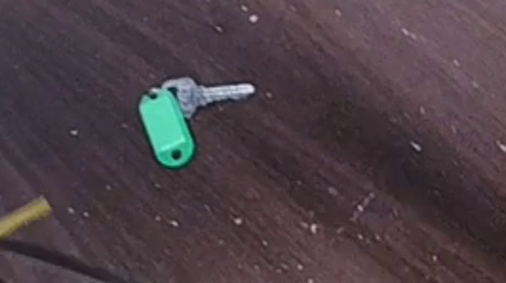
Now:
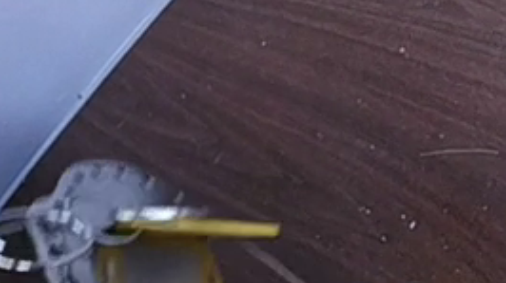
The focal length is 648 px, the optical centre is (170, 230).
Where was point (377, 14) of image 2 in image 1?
out of view
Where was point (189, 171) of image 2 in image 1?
out of view
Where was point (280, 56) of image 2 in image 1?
out of view
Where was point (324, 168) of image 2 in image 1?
out of view
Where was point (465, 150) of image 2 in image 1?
out of view
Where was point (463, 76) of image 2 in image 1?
out of view
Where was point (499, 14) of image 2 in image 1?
out of view
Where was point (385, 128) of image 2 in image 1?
out of view
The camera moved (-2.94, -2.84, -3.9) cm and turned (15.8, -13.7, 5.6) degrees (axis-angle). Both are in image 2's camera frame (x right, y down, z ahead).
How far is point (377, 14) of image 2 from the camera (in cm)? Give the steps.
Same point in image 1: out of view, so can't triangulate
Depth ≈ 49.7 cm
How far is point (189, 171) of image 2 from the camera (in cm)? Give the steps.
Same point in image 1: out of view, so can't triangulate
Depth ≈ 53.1 cm
